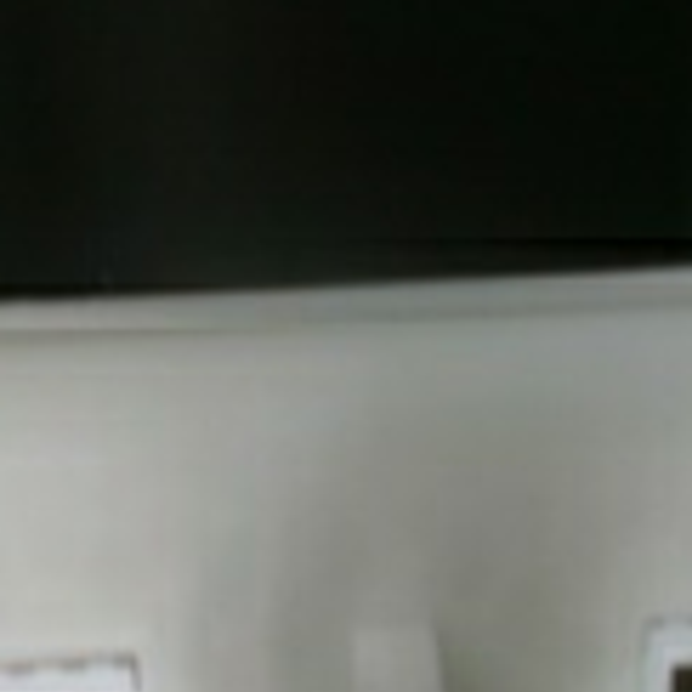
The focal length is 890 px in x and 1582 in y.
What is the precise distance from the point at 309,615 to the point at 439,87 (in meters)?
0.07

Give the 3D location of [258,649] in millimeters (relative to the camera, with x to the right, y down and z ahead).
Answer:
(-8, 15, 81)

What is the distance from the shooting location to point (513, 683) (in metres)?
0.08

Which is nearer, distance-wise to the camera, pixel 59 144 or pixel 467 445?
pixel 467 445

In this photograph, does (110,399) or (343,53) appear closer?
(110,399)

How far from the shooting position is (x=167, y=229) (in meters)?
0.15

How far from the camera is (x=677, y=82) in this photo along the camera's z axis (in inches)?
5.27

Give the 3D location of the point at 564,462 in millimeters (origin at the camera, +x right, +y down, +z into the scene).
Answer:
(19, 6, 79)

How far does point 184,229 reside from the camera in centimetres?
14.8

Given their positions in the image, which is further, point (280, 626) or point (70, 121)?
point (70, 121)

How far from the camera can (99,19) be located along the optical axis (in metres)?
0.14

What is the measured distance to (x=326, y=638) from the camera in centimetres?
8.1

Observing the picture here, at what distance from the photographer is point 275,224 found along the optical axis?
0.15 meters

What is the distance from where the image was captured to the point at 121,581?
79 mm

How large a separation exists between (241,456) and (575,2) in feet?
0.26

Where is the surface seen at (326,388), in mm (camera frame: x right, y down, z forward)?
(-2, 2, 78)

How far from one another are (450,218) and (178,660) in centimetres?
7.4

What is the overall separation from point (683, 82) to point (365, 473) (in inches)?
3.10

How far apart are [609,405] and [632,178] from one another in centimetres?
6.5

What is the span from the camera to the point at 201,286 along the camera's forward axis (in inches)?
5.86
